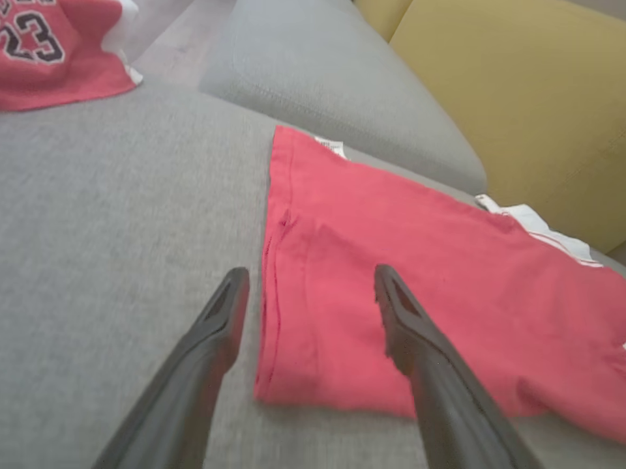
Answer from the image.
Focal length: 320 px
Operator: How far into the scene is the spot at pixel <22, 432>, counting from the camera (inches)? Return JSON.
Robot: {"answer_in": 3.5}
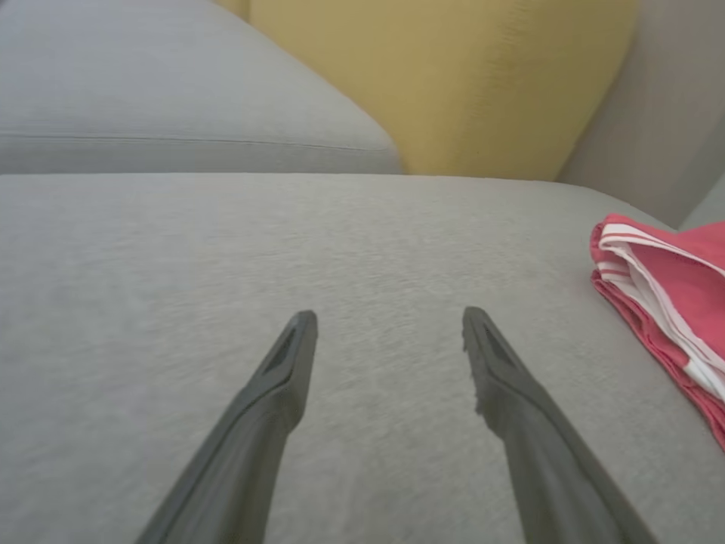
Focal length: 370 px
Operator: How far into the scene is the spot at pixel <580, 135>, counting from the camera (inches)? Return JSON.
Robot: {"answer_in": 26.5}
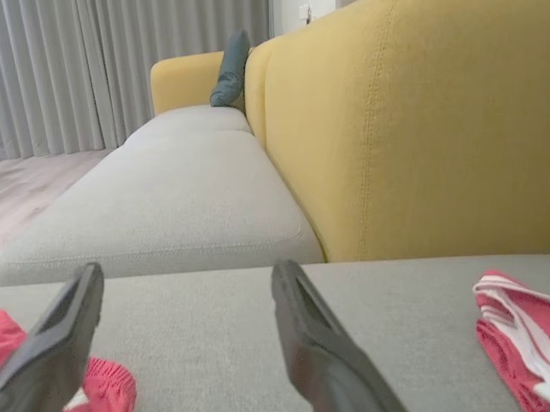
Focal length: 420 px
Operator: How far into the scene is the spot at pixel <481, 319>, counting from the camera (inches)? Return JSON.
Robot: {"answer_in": 14.0}
